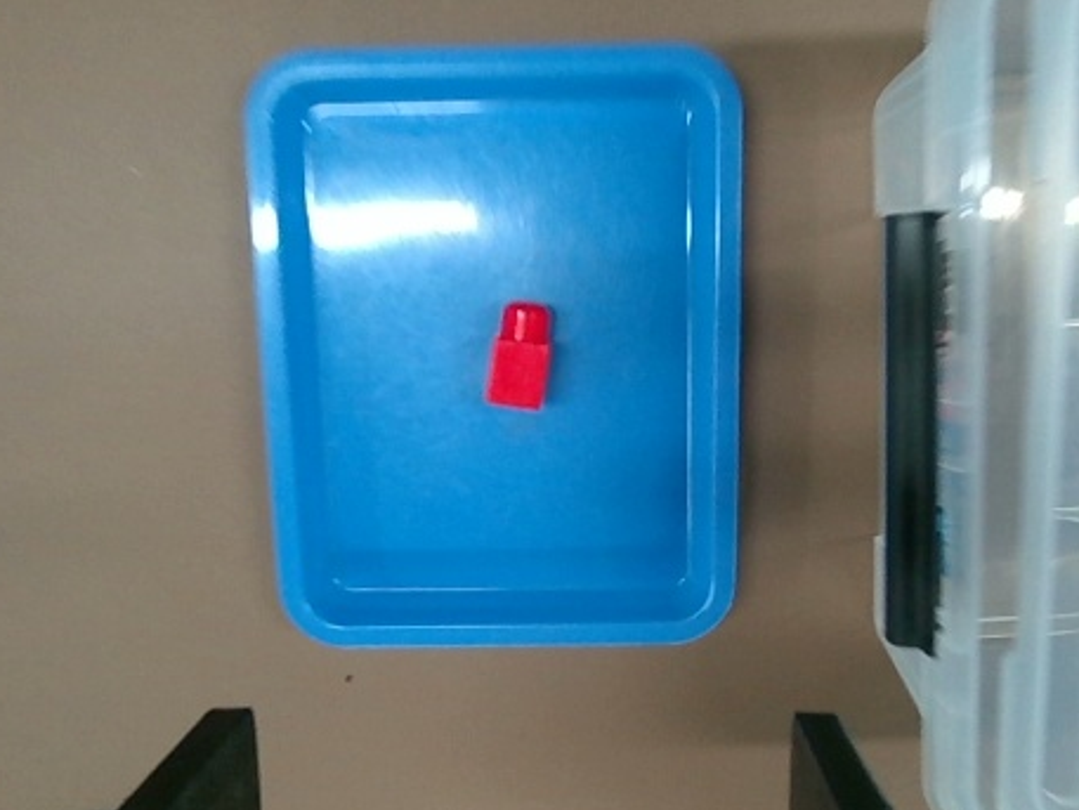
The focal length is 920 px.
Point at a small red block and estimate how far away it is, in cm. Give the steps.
Location: (522, 345)
Endpoints: (514, 408), (528, 302)
Size in the image = sqrt((528 - 514)**2 + (408 - 302)**2) = 107 px
Actual size ~ 5.9 cm
Distance from the camera = focal length * actual size / size in the image = 920 * 5.9 / 107 = 50.7 cm
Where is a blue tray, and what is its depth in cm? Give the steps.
Location: (435, 187)
Endpoints: (494, 50), (494, 643)
Size in the image = 643 - 50 = 593 px
Actual size ~ 32.9 cm
Distance from the camera = focal length * actual size / size in the image = 920 * 32.9 / 593 = 51.0 cm
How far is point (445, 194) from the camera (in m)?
0.52
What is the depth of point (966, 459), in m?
0.37
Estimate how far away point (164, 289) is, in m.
0.52
